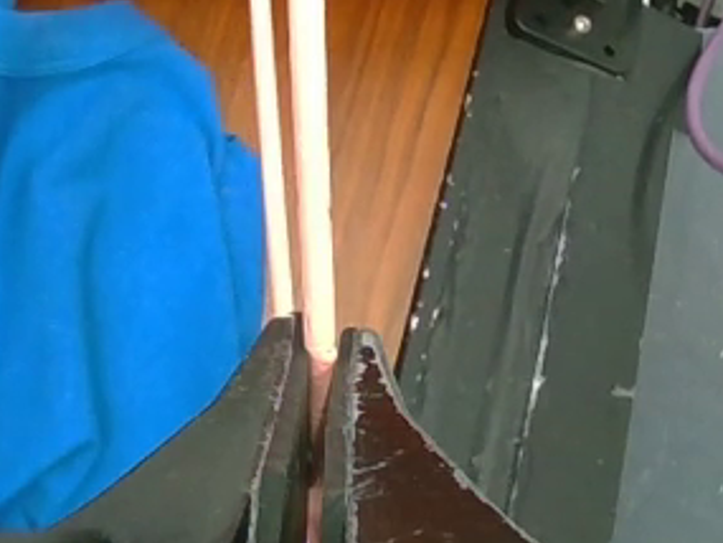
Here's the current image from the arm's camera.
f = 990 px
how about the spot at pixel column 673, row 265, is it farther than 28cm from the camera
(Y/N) Y.
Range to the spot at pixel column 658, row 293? About 47.5cm from the camera.
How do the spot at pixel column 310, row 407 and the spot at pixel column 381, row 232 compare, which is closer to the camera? It's the spot at pixel column 310, row 407.
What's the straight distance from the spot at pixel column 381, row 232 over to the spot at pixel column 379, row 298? That's roughly 3.0cm.
